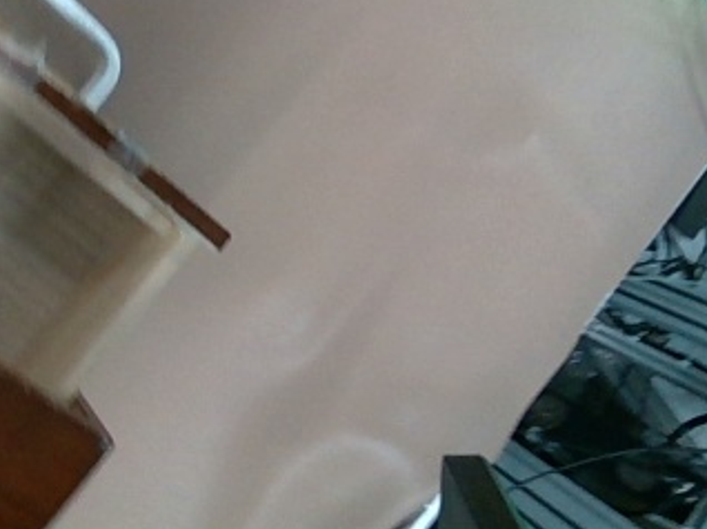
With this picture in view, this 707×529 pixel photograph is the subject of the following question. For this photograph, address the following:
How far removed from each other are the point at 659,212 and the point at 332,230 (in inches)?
16.06

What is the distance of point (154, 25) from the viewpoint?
53.9 centimetres

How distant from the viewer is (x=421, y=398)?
2.638ft

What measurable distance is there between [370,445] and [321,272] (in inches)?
7.28

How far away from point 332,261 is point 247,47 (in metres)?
0.190

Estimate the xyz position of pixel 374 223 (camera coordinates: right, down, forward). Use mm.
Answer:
(16, -34, 704)

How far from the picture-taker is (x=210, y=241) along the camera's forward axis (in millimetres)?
397

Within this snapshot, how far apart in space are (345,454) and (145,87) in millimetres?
378

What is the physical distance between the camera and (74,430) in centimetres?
36.6

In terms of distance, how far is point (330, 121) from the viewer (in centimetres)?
64.5

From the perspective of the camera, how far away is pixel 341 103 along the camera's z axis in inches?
25.42

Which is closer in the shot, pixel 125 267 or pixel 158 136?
pixel 125 267

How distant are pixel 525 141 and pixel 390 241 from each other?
16.1 cm

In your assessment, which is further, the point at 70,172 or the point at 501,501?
the point at 70,172

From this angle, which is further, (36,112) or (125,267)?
(125,267)

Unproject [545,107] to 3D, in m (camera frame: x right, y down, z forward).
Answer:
(0.168, -0.139, 0.778)

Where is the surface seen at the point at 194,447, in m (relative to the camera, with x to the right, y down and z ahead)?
(-0.124, 0.141, 0.671)

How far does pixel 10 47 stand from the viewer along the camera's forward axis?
32.3 cm

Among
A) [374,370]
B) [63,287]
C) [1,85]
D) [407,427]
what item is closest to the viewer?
[1,85]

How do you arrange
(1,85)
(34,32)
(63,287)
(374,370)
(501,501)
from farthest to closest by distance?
(374,370) > (34,32) > (63,287) > (1,85) > (501,501)

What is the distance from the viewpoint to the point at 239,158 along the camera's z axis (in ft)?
2.001

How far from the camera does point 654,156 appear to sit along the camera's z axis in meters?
0.891

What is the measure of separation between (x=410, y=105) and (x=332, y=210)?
0.104 metres
